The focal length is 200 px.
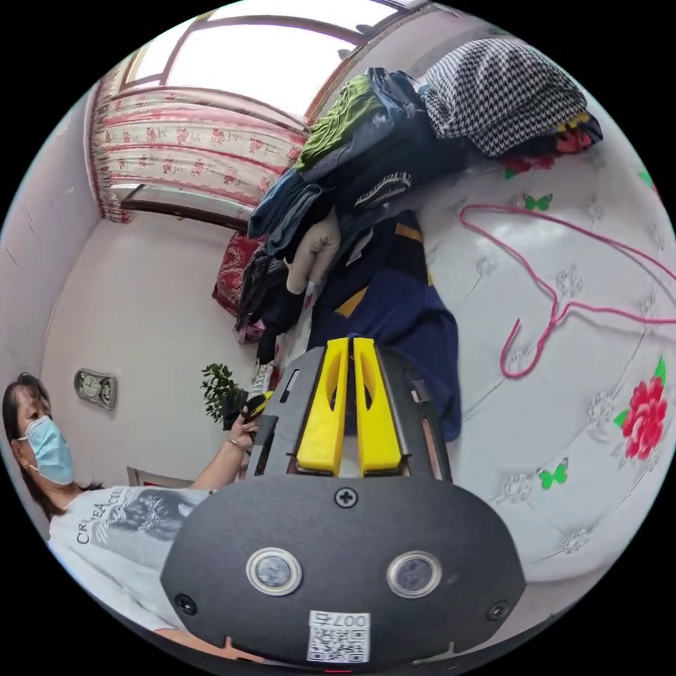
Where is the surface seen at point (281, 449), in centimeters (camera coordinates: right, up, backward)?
(-1.9, -3.8, -6.3)

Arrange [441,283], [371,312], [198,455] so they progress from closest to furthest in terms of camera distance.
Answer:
[441,283] → [371,312] → [198,455]

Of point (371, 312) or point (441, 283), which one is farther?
point (371, 312)

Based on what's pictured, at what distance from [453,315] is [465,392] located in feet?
0.381

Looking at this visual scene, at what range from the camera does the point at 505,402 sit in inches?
6.85

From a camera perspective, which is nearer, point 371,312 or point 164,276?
point 371,312

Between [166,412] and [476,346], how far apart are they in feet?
6.887

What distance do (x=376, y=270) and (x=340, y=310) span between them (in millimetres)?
172

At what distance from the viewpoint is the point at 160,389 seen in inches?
52.31

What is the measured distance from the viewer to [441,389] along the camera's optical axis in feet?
0.827

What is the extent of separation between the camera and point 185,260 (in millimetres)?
1643

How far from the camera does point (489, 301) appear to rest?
0.711ft

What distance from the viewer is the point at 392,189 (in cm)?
34.3

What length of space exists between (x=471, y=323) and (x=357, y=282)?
0.364m

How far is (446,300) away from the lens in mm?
284

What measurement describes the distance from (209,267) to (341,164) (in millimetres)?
2047

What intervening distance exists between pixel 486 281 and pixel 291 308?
83.2 centimetres

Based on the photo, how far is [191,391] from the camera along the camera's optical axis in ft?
4.879

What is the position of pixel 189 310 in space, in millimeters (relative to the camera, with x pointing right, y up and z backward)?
(-1428, 318, -1620)

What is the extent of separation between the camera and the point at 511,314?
18.7 cm

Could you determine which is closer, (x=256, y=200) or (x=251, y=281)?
(x=251, y=281)

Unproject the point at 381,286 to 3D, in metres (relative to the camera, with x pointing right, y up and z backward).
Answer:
(0.104, 0.130, -0.433)

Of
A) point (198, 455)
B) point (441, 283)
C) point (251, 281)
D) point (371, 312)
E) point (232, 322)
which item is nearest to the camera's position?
point (441, 283)
